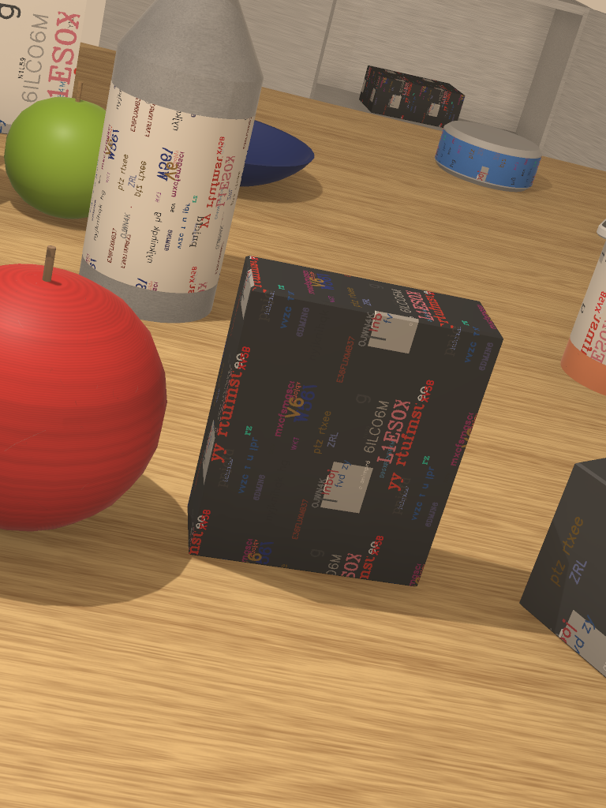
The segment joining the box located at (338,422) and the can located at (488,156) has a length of 24.4 in.
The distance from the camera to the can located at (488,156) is 35.7 in.
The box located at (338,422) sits 13.3 in from the camera.
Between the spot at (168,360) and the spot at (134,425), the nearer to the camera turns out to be the spot at (134,425).
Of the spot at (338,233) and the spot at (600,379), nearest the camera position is the spot at (600,379).
